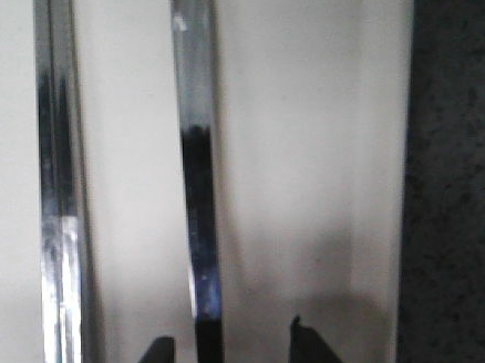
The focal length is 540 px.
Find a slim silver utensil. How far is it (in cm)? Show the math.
Location: (64, 306)
Endpoints: (41, 213), (83, 212)
Apparent span = √((83 − 41)² + (213 − 212)²) = 42 px
True span ≈ 1.0 cm
Depth = focal length × true span / apparent span = 540 × 1.0 / 42 = 12.9 cm
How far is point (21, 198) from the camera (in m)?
0.14
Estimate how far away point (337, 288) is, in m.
0.13
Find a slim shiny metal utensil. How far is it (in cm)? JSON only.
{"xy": [192, 40], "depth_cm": 12.9}
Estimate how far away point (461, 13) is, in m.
0.12
